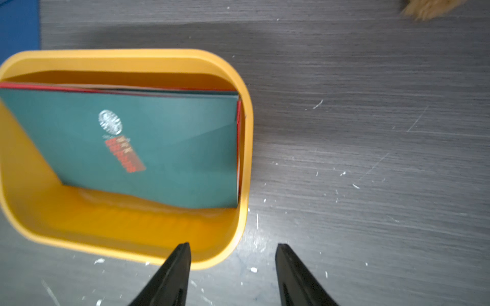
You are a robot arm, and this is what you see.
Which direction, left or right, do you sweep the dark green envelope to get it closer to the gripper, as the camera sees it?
Right
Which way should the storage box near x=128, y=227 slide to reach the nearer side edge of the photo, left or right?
Left
